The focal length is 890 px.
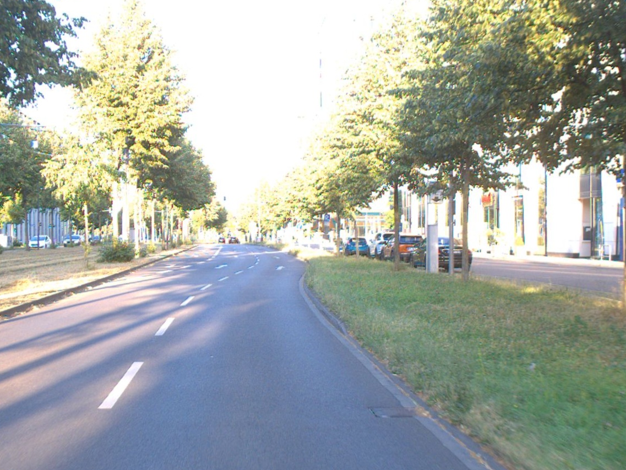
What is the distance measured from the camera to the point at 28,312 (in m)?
17.3

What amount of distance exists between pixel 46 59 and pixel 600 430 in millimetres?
11187

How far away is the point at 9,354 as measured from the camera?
37.5 feet

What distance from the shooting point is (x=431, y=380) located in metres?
9.32

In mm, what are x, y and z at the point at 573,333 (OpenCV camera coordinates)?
(3712, 1337, 12919)

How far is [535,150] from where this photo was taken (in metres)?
15.5

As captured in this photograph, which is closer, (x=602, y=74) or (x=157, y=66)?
(x=602, y=74)

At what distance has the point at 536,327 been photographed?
13.9 m

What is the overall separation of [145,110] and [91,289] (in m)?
16.8

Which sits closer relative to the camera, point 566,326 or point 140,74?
point 566,326

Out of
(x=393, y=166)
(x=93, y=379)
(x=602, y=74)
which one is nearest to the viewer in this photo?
(x=93, y=379)

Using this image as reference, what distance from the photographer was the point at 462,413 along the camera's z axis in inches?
307

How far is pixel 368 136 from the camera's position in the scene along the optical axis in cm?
3145

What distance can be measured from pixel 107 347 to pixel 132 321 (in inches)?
141

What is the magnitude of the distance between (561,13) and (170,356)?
7.13 metres

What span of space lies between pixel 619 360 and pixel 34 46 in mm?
9278

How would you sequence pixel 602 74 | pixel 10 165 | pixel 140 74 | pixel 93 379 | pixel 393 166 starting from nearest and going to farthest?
pixel 93 379
pixel 602 74
pixel 393 166
pixel 140 74
pixel 10 165

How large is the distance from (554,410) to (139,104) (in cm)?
3555

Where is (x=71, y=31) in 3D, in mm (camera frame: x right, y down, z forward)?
(-4492, -3594, 16296)

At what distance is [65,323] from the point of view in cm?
1542

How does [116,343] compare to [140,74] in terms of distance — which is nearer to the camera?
[116,343]

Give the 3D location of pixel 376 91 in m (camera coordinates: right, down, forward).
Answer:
(2.26, -4.93, 32.16)

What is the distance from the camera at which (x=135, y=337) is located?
13521 millimetres
